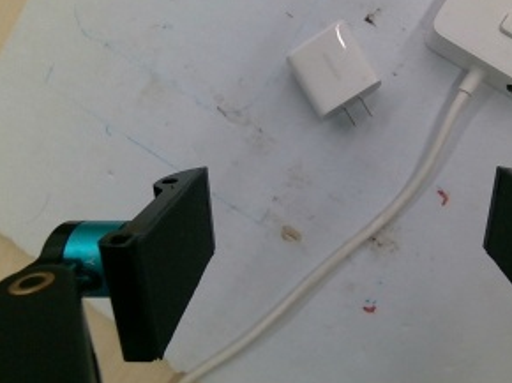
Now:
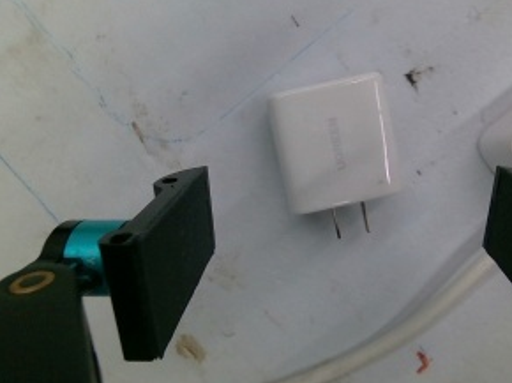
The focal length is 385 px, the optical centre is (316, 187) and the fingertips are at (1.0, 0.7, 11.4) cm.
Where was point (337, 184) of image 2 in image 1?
[339, 89]
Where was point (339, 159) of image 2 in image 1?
[336, 74]
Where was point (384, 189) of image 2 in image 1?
[368, 82]
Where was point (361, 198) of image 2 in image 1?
[356, 92]
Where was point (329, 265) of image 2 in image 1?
[358, 151]
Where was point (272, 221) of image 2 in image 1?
[314, 135]
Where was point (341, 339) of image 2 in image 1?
[383, 198]
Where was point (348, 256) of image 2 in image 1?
[368, 141]
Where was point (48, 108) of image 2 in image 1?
[170, 116]
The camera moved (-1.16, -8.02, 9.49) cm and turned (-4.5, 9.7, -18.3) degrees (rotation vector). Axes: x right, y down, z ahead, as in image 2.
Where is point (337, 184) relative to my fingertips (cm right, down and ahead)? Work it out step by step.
Same point in image 1: (339, 89)
Lens distortion: small
Corrected for the turn = (339, 89) rotated by (4.5, -9.7, 18.3) degrees = (310, 59)
Disparity in y = 59 - 184 = -125 px
Pixels from centre = 59 - 187 = -128 px
Depth = (focal length × move down - pixels from centre × move ahead) / disparity = (385 × (-8.02) - (-128) × 9.49) / (-125) = (-3087.7 - (-1214.72)) / (-125) = -1872.98 / (-125) = 15.0 cm
Right of the camera = (x - centre x) × depth / focal length = (337 - 316) × 15.0 / 385 = 0.8 cm
Down from the camera = (y - centre y) × depth / focal length = (184 - 187) × 15.0 / 385 = -0.1 cm
From the fingertips = (right, down, depth) - fingertips = (0.8, -0.1, 15.0) - (1.0, 0.7, 11.4) = (-0.2, -0.8, 3.6) cm
Between the fingers? no
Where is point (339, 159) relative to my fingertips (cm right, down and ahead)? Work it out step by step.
Same point in image 1: (336, 74)
Lens distortion: small
Corrected for the turn = (336, 74) rotated by (4.5, -9.7, 18.3) degrees = (312, 43)
Disparity in y = 43 - 159 = -116 px
Pixels from centre = 43 - 187 = -144 px
Depth = (focal length × move down - pixels from centre × move ahead) / disparity = (385 × (-8.02) - (-144) × 9.49) / (-116) = (-3087.7 - (-1366.56)) / (-116) = -1721.14 / (-116) = 14.8 cm
Right of the camera = (x - centre x) × depth / focal length = (339 - 316) × 14.8 / 385 = 0.9 cm
Down from the camera = (y - centre y) × depth / focal length = (159 - 187) × 14.8 / 385 = -1.1 cm
From the fingertips = (right, down, depth) - fingertips = (0.9, -1.1, 14.8) - (1.0, 0.7, 11.4) = (-0.1, -1.8, 3.4) cm
Between the fingers? no
